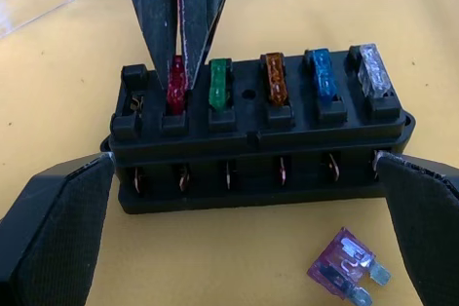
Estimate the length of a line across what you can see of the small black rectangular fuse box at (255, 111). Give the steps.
Actual size ≈ 4.9 cm
Opposite edges: (252, 61), (263, 203)
Size in the image = √((263 − 252)² + (203 − 61)²) = 142 px
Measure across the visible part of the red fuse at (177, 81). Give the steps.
Actual size ≈ 2.0 cm
Opposite edges: (174, 114), (180, 56)
Size in the image = √((180 − 174)² + (114 − 56)²) = 58 px
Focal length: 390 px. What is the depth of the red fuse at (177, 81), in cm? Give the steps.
Distance = focal length × actual size / size in the image = 390 × 2.0 / 58 = 13.4 cm
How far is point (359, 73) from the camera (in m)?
0.13
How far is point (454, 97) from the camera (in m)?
0.15
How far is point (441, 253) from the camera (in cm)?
7.3
